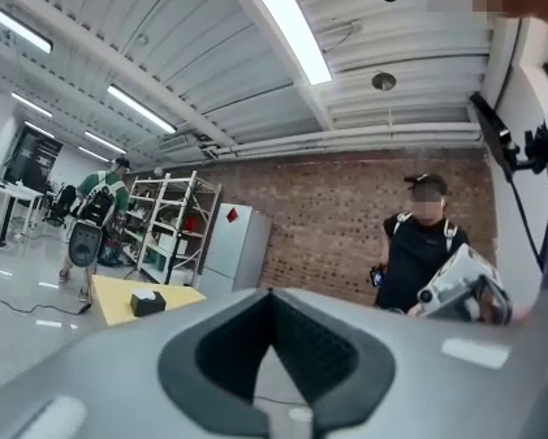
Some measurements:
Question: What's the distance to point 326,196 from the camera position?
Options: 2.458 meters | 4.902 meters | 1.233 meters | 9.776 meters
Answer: 2.458 meters

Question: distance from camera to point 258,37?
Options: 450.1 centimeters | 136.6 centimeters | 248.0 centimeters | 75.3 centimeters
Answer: 136.6 centimeters

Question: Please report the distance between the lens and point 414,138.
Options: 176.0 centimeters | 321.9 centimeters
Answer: 176.0 centimeters

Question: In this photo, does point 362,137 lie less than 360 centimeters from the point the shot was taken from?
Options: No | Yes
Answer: Yes

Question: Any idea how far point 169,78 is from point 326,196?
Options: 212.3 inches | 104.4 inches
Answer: 104.4 inches

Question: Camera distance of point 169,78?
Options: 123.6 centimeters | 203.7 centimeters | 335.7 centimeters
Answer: 203.7 centimeters

